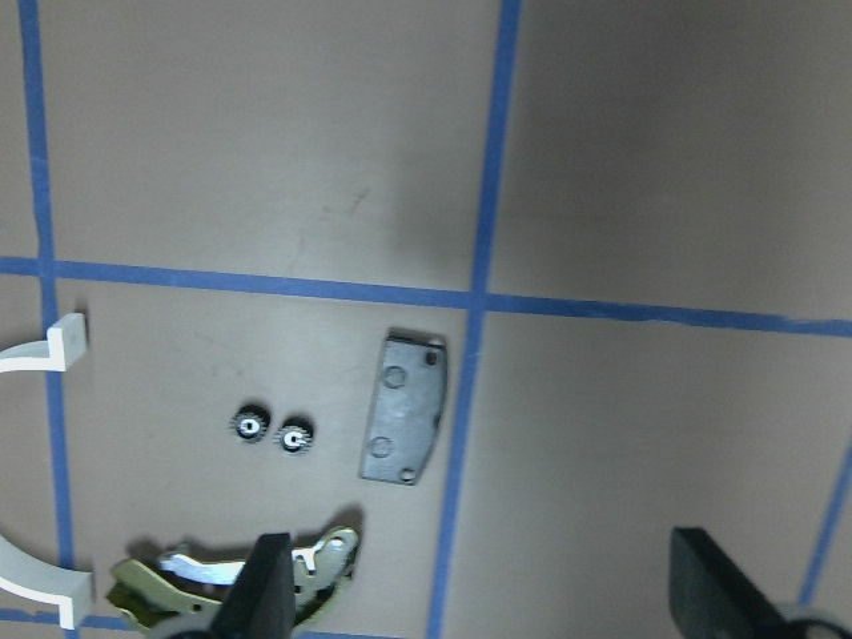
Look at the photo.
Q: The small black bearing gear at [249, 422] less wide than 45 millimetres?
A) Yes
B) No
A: A
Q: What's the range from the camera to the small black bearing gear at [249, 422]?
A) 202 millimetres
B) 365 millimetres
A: B
